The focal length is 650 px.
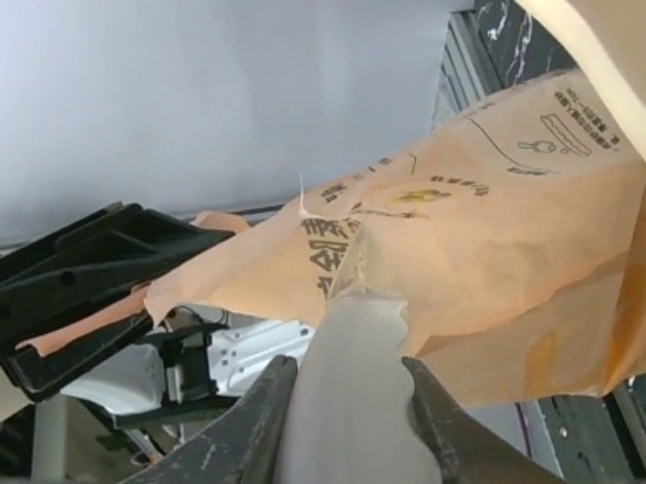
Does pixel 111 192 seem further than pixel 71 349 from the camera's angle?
Yes

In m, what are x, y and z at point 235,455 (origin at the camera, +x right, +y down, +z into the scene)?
(-0.012, 0.029, 0.087)

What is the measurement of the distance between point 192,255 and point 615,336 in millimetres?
194

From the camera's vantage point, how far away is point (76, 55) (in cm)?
68.6

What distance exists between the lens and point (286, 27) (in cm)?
69.4

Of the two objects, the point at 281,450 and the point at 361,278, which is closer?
the point at 281,450

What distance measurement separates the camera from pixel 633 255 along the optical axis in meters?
0.24

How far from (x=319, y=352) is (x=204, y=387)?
55.3cm

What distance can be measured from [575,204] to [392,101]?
619 millimetres

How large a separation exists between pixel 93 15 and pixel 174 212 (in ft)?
1.07

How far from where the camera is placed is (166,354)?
2.163ft

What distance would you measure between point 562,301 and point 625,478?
0.31m

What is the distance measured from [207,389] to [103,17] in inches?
14.95

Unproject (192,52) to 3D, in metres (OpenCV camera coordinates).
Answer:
(-0.136, -0.199, 0.701)

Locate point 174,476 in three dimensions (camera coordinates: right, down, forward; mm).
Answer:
(-18, 29, 78)

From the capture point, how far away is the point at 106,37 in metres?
0.67

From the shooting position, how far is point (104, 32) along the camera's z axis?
26.30 inches

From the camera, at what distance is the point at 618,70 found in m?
0.14

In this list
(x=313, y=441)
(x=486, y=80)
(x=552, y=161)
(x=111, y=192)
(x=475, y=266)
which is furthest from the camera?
(x=111, y=192)

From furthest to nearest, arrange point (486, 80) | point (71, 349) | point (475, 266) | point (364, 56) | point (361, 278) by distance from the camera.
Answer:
point (364, 56) → point (486, 80) → point (71, 349) → point (475, 266) → point (361, 278)

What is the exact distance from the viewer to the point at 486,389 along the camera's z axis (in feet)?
0.70

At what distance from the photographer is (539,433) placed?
59.0 cm
